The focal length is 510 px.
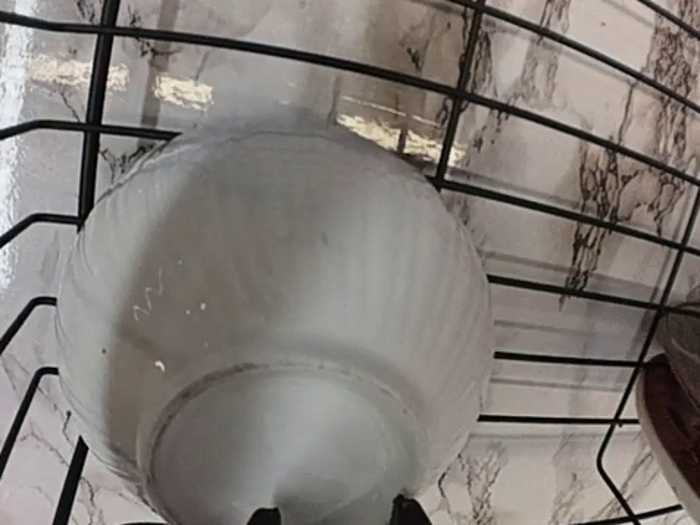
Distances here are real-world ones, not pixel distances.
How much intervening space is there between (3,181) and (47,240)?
0.084 feet

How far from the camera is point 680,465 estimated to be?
120 millimetres

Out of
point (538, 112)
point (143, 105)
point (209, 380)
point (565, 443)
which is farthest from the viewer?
point (565, 443)

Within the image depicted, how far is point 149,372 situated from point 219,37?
0.103 m

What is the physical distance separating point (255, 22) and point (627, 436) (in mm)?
267

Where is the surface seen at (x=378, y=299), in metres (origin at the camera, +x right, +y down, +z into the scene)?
(0.005, 0.006, 0.089)

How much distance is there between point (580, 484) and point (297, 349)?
243 mm

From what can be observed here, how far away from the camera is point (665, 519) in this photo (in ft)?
0.968

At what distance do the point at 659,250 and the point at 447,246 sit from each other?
0.151 metres

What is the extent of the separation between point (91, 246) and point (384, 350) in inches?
2.44

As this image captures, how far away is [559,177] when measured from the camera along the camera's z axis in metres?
0.176

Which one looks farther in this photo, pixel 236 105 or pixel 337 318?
pixel 236 105

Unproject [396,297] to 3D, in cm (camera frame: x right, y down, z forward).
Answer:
(0.8, 0.6, 9.1)

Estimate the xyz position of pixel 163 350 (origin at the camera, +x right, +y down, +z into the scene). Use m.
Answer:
(-0.032, 0.015, 0.083)

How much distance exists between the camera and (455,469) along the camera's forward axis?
0.722 feet

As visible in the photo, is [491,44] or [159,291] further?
[491,44]

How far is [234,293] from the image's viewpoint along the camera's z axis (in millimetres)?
83

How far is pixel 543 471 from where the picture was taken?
23.5 cm

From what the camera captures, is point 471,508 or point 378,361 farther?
point 471,508

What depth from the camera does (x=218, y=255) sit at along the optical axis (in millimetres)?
85

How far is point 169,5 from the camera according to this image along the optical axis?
131 mm

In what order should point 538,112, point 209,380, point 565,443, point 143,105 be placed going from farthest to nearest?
point 565,443, point 538,112, point 143,105, point 209,380

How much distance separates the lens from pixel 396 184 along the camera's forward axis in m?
0.102
